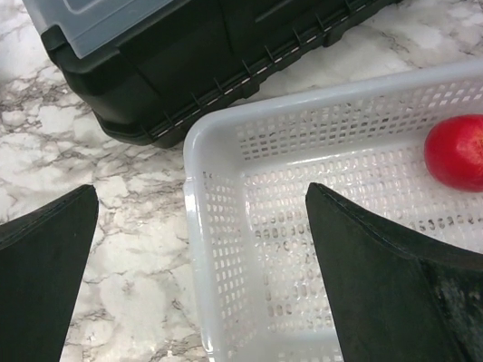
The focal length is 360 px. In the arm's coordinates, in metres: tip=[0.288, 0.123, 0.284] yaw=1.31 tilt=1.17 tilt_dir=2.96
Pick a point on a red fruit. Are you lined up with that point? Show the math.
Red fruit: at (463, 146)
Where the gripper would land if lowered straight down: (253, 229)
Error right in the picture ~ 0.200 m
Error up in the picture ~ 0.066 m
Picture right, in the arm's axes = (cos(yaw), sin(yaw)) = (cos(1.31), sin(1.31)) = (0.258, 0.966)
Picture up, in the arm's axes = (-sin(yaw), cos(yaw)) = (-0.966, 0.258)
Move = error right * picture right + error up * picture up = 0.200 * (0.258, 0.966) + 0.066 * (-0.966, 0.258) = (-0.012, 0.210) m
Target = tip + move = (0.288, 0.123) + (-0.012, 0.210) = (0.276, 0.333) m
Distance to move = sqrt((-0.012)**2 + 0.210**2) = 0.210 m
Lined up (within 0.02 m)? 0.210 >= 0.02, so no
